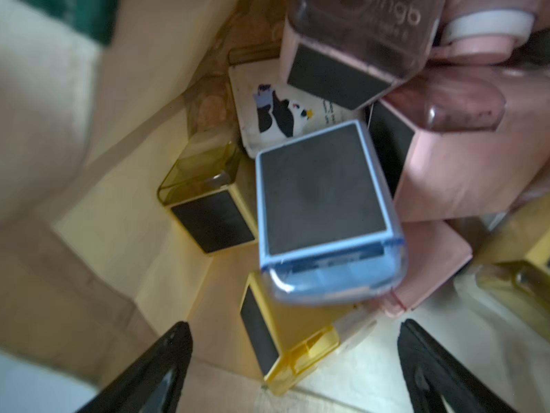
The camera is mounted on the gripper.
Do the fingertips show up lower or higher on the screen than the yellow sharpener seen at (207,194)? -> In the photo, the fingertips appear lower than the yellow sharpener seen at (207,194).
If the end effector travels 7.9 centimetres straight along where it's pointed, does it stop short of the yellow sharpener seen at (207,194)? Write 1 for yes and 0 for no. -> 0
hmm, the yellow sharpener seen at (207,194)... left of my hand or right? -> Left for the yellow sharpener seen at (207,194).
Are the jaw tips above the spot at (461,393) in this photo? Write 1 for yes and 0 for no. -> 1.
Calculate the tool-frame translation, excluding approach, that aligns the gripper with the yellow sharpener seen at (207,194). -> Move 5.3 centimetres left and 3.1 centimetres up.
